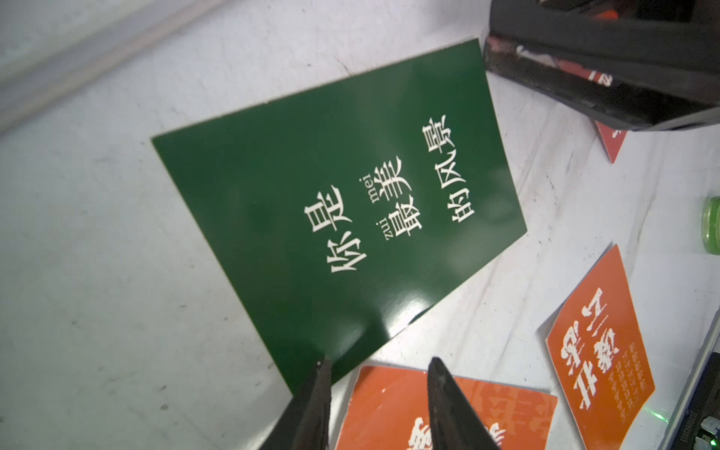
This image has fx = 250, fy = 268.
[request] Kindly provide the distance between point (490, 411) and point (332, 129). In centimetres, please.
[reply] As the crow flies, point (490, 411) to point (332, 129) is 15.8 cm.
[request] Estimate the real-world distance between point (170, 94) and point (74, 293). In centimetres, please.
[reply] A string stretched from point (170, 94) to point (74, 293) would measure 5.8 cm.
[request] What distance is there between point (315, 35) and point (600, 297) (centimetres)?
[reply] The actual distance between point (315, 35) and point (600, 297) is close to 23.5 cm.
[request] Can you tell if point (315, 35) is closer to the camera than point (74, 293)?
[reply] No.
[request] Looking at this photo, what's the depth of point (170, 94) (centimetres)?
[reply] Point (170, 94) appears at a camera distance of 7.5 cm.
[request] Compute the depth of point (332, 129) in camera coordinates. In centimetres, please.
[reply] Point (332, 129) lies at roughly 9.6 cm from the camera.
